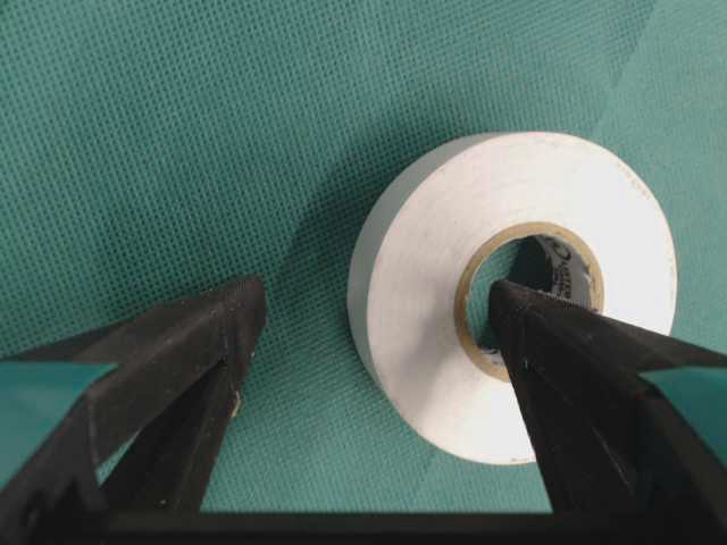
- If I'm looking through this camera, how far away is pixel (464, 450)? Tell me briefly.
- Close to 162 mm.
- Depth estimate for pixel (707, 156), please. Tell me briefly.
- Close to 187 mm.
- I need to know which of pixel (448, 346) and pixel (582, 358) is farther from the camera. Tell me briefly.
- Pixel (448, 346) is the more distant one.
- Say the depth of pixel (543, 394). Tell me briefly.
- Around 138 mm.
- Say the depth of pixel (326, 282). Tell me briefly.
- Roughly 166 mm.
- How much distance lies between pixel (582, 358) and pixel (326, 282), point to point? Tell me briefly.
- approx 69 mm
